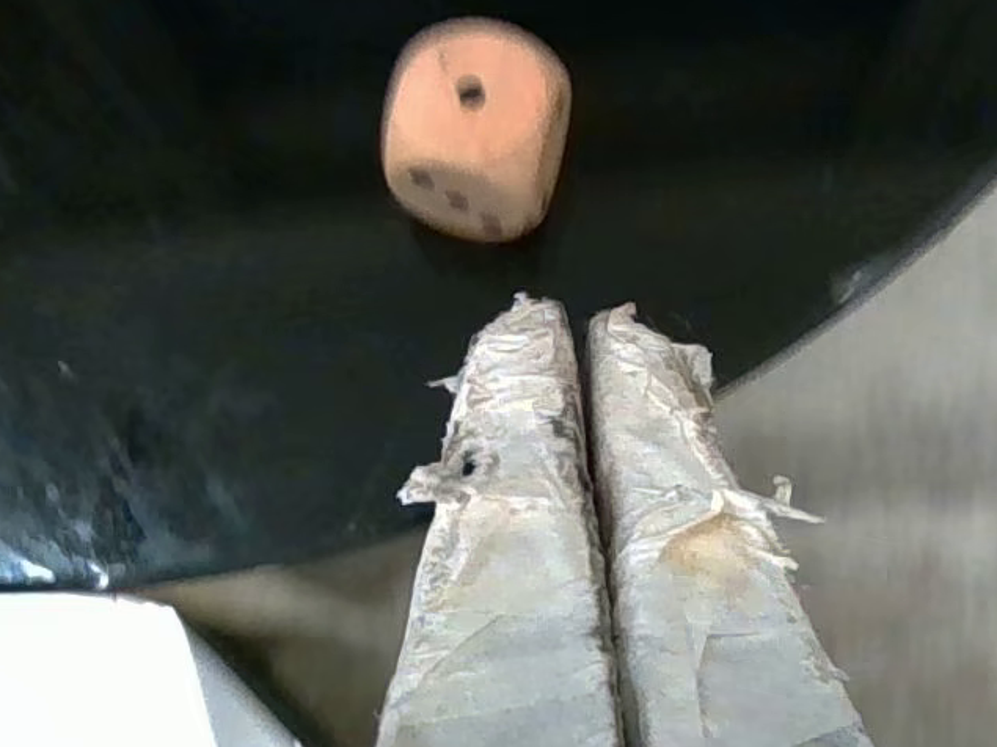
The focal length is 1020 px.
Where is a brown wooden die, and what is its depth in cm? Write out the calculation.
Location: (474, 126)
Opposite edges: (385, 113), (564, 144)
Size in the image = √((564 - 385)² + (144 - 113)²) = 182 px
Physical size ≈ 5.3 cm
Depth = focal length × physical size / size in the image = 1020 × 5.3 / 182 = 29.7 cm
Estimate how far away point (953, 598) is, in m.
0.67
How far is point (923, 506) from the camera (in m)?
0.69
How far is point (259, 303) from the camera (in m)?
0.33
